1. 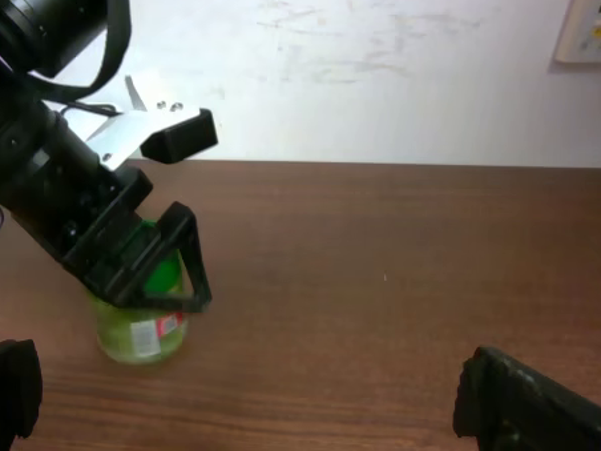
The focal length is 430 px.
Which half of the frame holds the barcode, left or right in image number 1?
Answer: left
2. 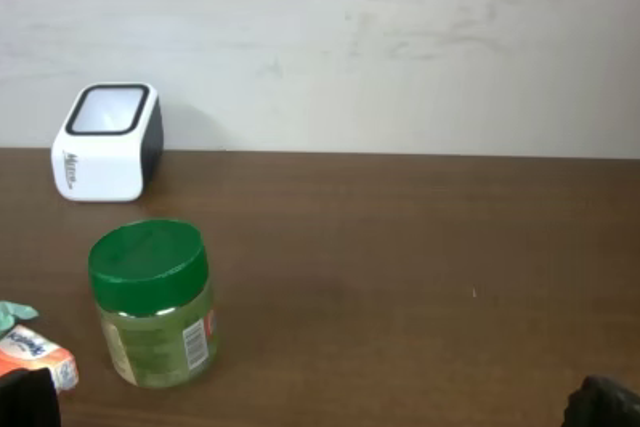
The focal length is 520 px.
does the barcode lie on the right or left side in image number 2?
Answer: left
